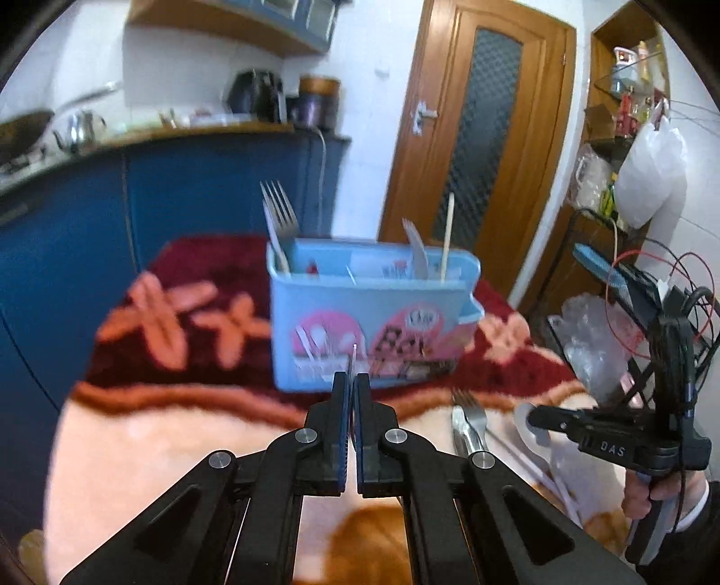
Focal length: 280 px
Seen from the camera, the wooden door at pixel (476,134) lies at a depth of 1087 millimetres.
When the spot at (378,467) and the spot at (361,150) are compared by distance to the camera, the closer is the spot at (378,467).
In camera coordinates, the spot at (524,364) has a depth of 292 millimetres.
